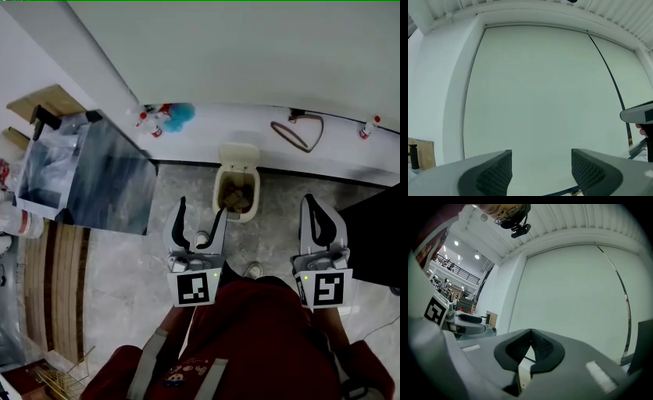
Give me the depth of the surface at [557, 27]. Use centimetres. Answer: 125.9
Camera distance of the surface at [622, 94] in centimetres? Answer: 88.3
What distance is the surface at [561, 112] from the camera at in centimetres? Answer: 74.8
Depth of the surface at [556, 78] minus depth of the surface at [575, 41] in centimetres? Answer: -27.8
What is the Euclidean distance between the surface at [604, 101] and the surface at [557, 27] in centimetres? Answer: 133.3
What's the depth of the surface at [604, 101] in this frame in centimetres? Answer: 81.9
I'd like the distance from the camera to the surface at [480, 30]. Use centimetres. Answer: 106.8
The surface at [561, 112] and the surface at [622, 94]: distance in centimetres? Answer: 99.8
